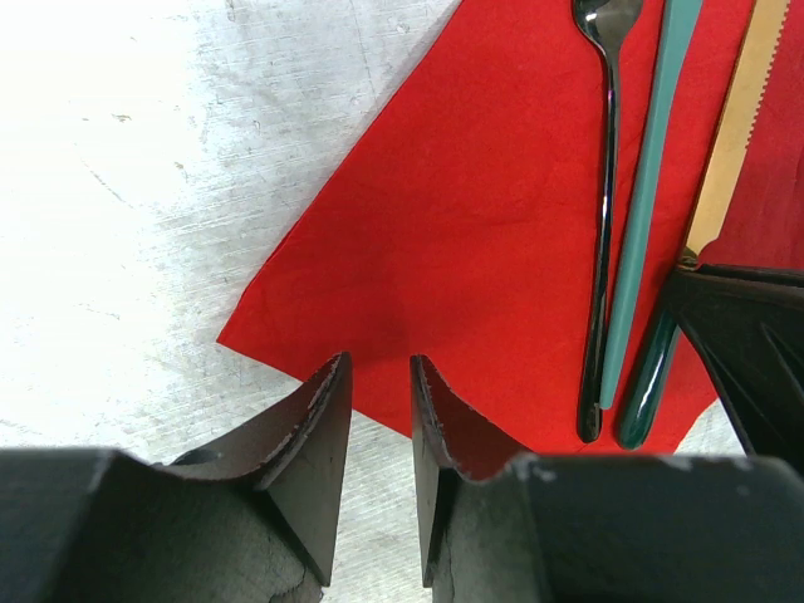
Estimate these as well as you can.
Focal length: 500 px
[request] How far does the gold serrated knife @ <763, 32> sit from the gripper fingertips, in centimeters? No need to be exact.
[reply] 16 cm
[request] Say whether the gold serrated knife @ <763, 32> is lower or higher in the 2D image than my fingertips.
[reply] higher
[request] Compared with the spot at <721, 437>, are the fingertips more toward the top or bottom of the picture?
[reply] top
